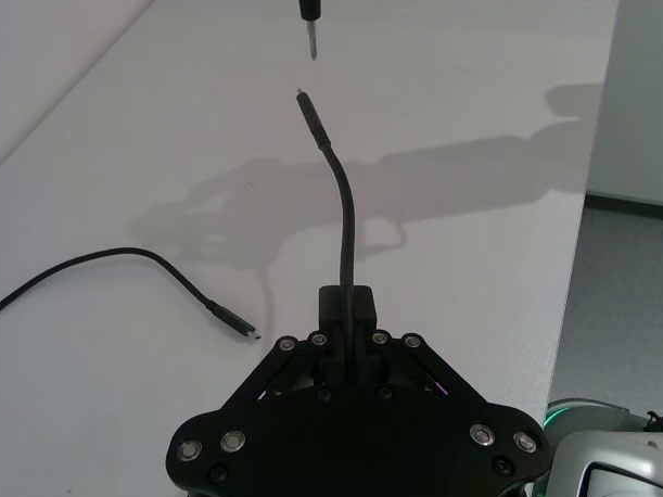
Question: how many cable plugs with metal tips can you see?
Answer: two

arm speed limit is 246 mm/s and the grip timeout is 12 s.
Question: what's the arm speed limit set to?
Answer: 246 mm/s

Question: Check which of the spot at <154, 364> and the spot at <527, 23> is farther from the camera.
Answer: spot at <527, 23>

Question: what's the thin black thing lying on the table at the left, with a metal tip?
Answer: it's a cable with a small metal plug on the end.

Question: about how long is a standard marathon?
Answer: about 42 km

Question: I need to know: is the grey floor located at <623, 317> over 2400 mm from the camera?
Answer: No.

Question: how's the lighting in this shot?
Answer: it's rather dim, with soft shadows falling across the white table.

